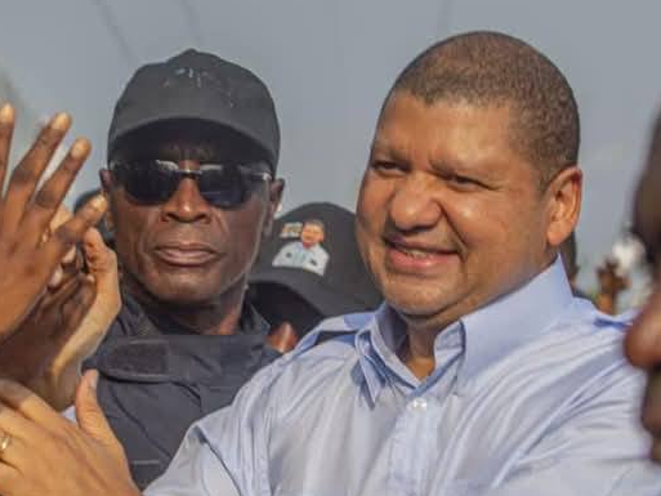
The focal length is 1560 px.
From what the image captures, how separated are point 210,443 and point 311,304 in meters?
2.35

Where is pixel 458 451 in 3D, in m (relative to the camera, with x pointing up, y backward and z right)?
(-0.34, -2.59, 0.21)

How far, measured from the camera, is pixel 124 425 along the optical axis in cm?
354

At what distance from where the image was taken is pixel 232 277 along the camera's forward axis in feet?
12.7

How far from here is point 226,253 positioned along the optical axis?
3.84 meters

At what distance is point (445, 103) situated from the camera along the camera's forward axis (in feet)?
9.34

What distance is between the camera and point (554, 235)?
9.75 ft

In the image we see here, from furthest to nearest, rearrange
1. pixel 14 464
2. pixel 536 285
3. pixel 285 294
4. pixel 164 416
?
pixel 285 294 > pixel 164 416 > pixel 536 285 > pixel 14 464

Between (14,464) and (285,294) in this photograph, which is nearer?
(14,464)

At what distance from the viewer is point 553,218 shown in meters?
2.96

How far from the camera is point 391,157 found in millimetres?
2932

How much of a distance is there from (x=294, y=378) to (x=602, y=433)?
69cm

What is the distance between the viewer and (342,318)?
10.1 feet

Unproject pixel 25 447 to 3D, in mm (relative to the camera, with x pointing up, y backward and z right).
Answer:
(-295, -2285, -450)

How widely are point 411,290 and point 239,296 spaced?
1245 millimetres

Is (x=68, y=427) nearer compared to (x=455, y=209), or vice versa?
(x=68, y=427)

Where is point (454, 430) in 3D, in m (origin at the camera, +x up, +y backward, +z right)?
(-0.31, -2.63, 0.21)

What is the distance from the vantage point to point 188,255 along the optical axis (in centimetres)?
381

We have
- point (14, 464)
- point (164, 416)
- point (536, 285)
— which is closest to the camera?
point (14, 464)

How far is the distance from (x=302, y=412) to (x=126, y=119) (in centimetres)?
130

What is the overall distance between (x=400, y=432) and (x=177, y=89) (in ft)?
4.99

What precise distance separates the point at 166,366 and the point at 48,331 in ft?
3.36

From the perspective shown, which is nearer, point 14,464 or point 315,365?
point 14,464
